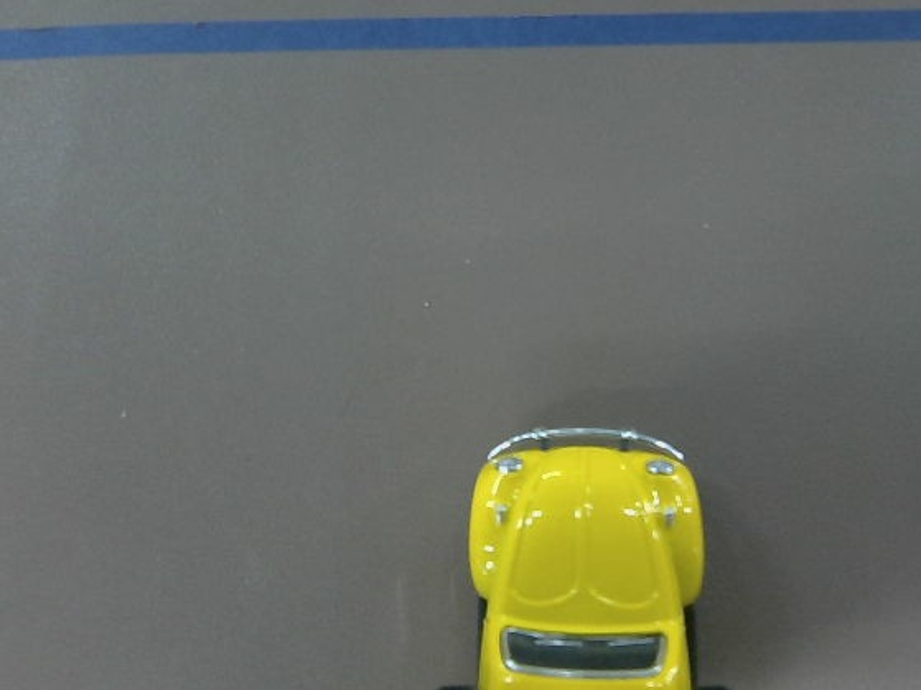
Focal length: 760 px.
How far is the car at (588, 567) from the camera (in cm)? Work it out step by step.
Actual span ≈ 4.5 cm
Opposite edges: (470, 567), (704, 567)
Span in pixels = 704 - 470 = 234 px
Distance from the camera = focal length * actual span / span in pixels = 760 * 4.5 / 234 = 14.6 cm
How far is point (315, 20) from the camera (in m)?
0.220
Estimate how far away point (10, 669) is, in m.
0.175
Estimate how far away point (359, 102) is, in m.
0.213
